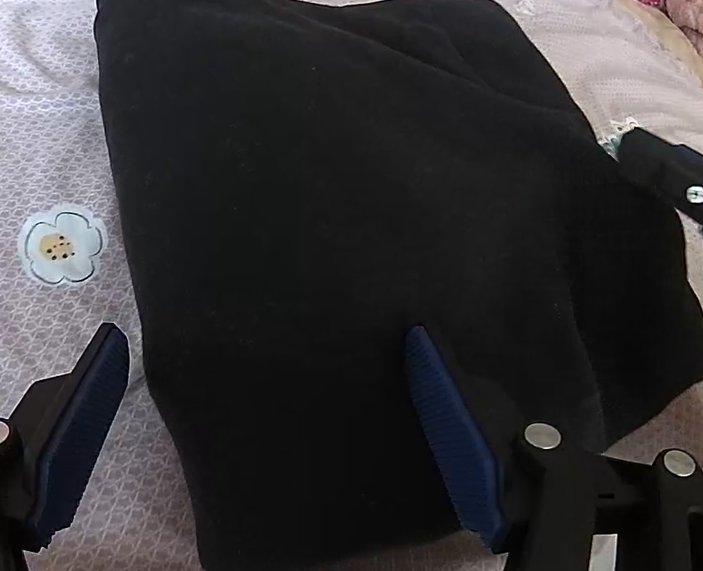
quick q: the spot at pixel column 54, row 298 farther from cam than the spot at pixel column 341, row 470? True or false?

true

Distance, the spot at pixel column 200, row 6 to the spot at pixel column 383, row 167 (centimetres)?

10.2 centimetres

Say the depth of the spot at pixel column 368, row 249. [centimetres]

13.6 centimetres

How far from the camera would you say the spot at pixel column 200, row 6 is (centimetres)?

17.1 centimetres

